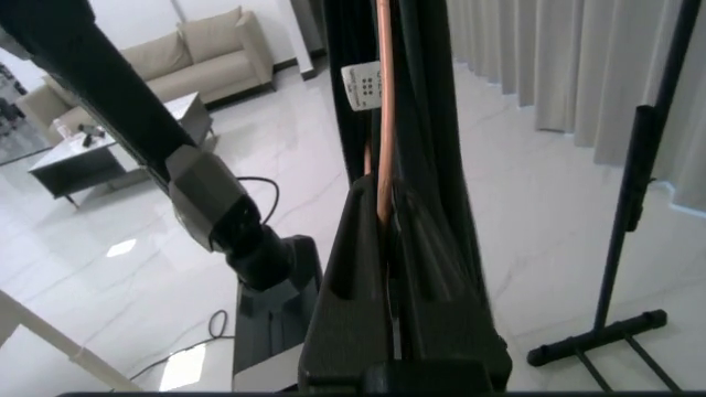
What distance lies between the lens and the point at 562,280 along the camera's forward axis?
1190 mm

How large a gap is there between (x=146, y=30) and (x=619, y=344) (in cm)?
445.9

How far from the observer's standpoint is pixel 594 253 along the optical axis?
1.231 meters

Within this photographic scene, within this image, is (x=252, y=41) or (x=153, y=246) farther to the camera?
(x=252, y=41)

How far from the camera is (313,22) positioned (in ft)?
11.877

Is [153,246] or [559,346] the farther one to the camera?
[153,246]

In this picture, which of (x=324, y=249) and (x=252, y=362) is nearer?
(x=252, y=362)

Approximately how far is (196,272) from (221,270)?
155 mm

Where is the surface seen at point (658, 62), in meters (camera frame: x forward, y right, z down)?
(1.147, 1.010, -0.444)

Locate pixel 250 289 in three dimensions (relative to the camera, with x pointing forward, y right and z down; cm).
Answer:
(56.6, -15.6, 14.5)

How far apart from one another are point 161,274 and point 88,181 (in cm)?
148.6

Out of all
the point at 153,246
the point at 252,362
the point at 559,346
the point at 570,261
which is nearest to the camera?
the point at 252,362

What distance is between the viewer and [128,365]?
4.853 feet

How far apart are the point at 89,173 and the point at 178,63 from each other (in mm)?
1533

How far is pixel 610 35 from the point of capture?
4.268 feet

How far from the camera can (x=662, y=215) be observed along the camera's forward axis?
1.263 m

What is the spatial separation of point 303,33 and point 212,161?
360.6 centimetres

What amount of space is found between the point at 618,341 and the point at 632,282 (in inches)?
8.82

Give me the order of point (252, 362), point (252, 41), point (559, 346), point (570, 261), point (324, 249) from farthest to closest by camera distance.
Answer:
point (252, 41)
point (324, 249)
point (570, 261)
point (559, 346)
point (252, 362)

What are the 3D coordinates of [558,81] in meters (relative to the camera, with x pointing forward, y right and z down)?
(1.702, 1.011, -0.565)

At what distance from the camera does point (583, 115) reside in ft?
5.193

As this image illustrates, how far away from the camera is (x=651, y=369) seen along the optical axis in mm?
925

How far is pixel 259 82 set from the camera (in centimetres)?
356.8
